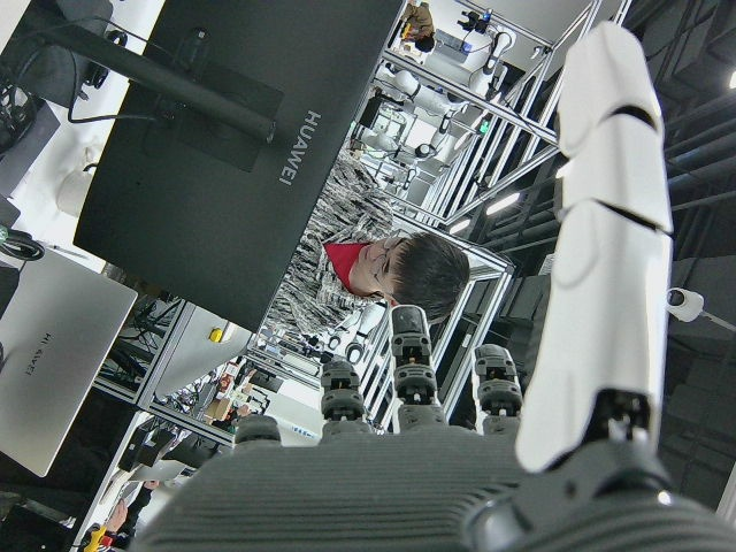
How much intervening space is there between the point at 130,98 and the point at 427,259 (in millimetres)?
620

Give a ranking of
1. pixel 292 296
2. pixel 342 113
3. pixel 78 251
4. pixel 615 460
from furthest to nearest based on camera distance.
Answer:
pixel 292 296 → pixel 78 251 → pixel 342 113 → pixel 615 460

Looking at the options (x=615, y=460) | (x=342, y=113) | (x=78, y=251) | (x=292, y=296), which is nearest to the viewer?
(x=615, y=460)

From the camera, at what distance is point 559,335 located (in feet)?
0.316

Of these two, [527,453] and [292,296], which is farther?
[292,296]

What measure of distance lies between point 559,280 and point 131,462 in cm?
237.7

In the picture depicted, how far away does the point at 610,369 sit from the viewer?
88 mm

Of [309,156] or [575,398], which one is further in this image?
[309,156]

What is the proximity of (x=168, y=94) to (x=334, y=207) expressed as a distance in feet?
2.500

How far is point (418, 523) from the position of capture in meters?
0.091

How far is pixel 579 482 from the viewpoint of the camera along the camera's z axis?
8.3 centimetres

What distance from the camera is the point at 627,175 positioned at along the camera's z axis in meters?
0.098

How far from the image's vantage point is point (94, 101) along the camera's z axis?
0.871m

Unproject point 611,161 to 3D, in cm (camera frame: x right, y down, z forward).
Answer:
(4.5, -2.2, 9.9)

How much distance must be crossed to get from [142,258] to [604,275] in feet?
2.554

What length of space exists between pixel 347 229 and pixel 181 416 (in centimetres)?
123.6

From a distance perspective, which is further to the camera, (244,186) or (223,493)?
(244,186)

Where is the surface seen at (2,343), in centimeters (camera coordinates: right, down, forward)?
(-59.4, 10.2, 86.0)

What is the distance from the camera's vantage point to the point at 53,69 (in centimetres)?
73.2

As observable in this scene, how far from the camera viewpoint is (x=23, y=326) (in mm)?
861

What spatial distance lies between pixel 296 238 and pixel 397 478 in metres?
0.663

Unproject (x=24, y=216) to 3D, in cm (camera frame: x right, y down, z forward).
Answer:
(-54.3, -10.0, 83.7)

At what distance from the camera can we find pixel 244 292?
29.84 inches
